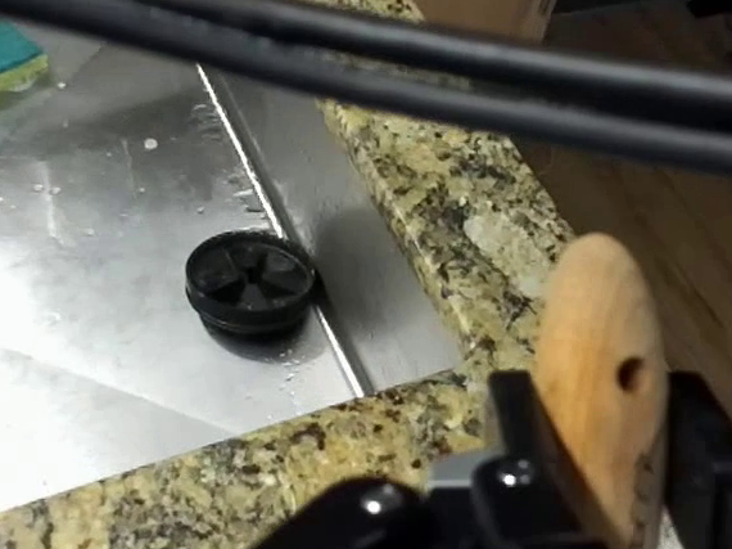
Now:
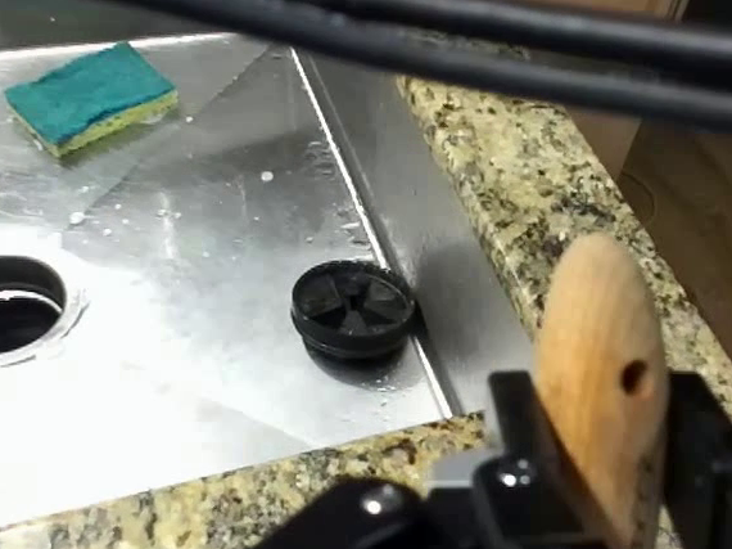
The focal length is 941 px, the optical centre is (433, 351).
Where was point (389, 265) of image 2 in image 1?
[286, 233]
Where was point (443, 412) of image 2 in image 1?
[351, 385]
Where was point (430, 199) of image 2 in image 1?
[324, 164]
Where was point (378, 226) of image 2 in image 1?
[272, 193]
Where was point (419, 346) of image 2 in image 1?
[321, 316]
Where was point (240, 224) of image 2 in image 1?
[125, 196]
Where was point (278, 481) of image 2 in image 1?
[181, 478]
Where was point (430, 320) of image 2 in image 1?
[332, 290]
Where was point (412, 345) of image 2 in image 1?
[315, 315]
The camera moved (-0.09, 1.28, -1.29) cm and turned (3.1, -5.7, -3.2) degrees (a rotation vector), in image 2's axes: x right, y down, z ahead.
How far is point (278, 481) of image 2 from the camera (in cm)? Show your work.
In image 1: (181, 478)
Lens distortion: small
With the camera's turn undone = (181, 478) rotated by (-3.1, 5.7, 3.2) degrees = (269, 515)
Shift in y = 515 - 481 = 34 px
Pixels from centre = 515 - 351 = 164 px
Depth = (focal length × move down - pixels from centre × move ahead) / shift = (941 × 1.28 - 164 × (-1.29)) / 34 = (1204.48 - (-211.56)) / 34 = 1416.04 / 34 = 41.6 cm
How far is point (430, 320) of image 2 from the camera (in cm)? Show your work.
In image 1: (332, 290)
Lens distortion: small
With the camera's turn undone = (332, 290) rotated by (-3.1, 5.7, 3.2) degrees = (428, 338)
Shift in y = 338 - 320 = 18 px
Pixels from centre = 338 - 351 = -13 px
Depth = (focal length × move down - pixels from centre × move ahead) / shift = (941 × 1.28 - (-13) × (-1.29)) / 18 = (1204.48 - 16.77) / 18 = 1187.71 / 18 = 66.0 cm
